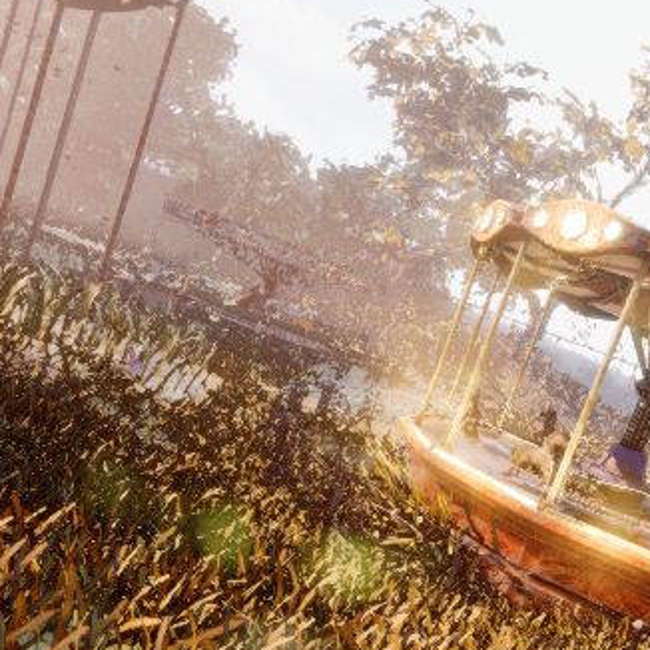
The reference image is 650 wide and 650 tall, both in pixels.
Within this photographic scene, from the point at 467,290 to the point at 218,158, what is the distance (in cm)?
7621

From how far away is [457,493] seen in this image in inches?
348

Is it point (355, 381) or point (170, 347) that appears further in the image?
point (355, 381)

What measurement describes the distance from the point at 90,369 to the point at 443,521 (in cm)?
571

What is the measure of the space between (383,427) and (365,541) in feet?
28.5

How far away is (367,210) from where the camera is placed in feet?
270

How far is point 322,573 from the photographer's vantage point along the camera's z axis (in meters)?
5.73

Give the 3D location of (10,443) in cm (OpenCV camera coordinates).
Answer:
(-274, 112, 628)

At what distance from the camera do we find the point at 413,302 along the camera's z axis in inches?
2651

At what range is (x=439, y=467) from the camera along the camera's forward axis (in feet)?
28.3

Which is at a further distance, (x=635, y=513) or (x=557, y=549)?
(x=635, y=513)

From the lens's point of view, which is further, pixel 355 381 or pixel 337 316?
pixel 337 316

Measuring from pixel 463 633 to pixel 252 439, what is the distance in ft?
27.0

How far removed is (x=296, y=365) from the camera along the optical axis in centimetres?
2248

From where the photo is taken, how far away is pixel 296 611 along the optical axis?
146 inches

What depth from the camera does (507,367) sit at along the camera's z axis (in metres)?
53.7

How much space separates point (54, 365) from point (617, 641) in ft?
27.6

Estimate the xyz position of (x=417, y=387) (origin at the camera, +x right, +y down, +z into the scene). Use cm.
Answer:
(471, 317, 3110)

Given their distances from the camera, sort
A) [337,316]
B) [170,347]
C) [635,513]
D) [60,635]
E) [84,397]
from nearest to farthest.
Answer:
[60,635] < [84,397] < [635,513] < [170,347] < [337,316]

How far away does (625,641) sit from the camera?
6478 millimetres

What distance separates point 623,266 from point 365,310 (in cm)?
5918

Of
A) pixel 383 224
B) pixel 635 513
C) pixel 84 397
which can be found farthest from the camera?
pixel 383 224

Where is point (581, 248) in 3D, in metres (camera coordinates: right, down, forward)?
(3.24, -0.96, 7.77)
